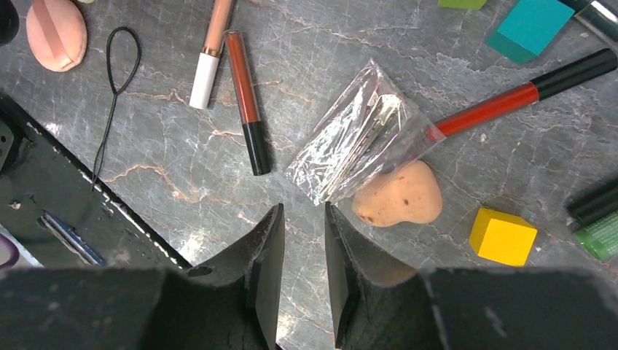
Is the white cap near <209, 61>'s center x pixel coordinate greater than the teal block near <533, 23>'s? Answer: no
If this photo were flipped vertically, top to bottom, would the black cap near <251, 127> be on the right or left side of the teal block near <533, 23>? Answer: left
Printing this photo line by line beginning at the top, would the black cap near <251, 127> start printing earlier than the teal block near <533, 23>? Answer: no
